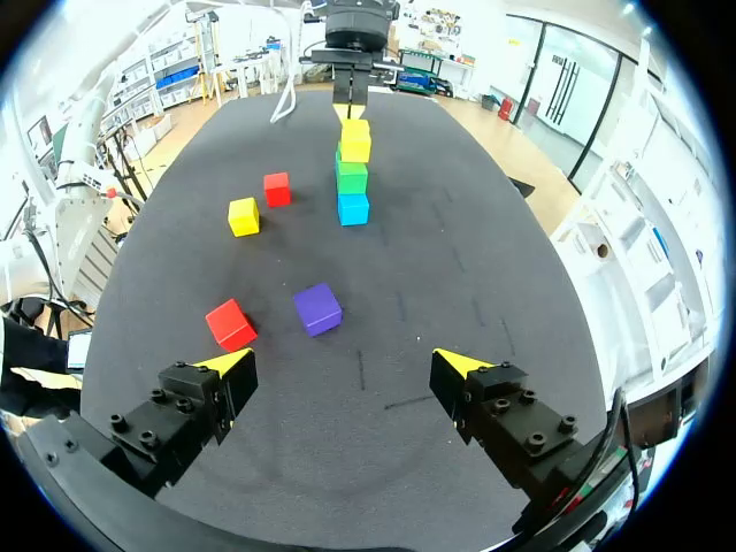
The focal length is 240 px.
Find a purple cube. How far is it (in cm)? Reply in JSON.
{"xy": [317, 307], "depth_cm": 18.8}
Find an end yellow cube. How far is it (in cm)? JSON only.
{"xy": [357, 140], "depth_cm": 23.3}
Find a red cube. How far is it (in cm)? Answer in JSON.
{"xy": [231, 328], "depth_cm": 17.1}
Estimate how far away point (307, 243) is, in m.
0.26
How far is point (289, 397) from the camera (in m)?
0.17
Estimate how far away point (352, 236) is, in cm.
27.0
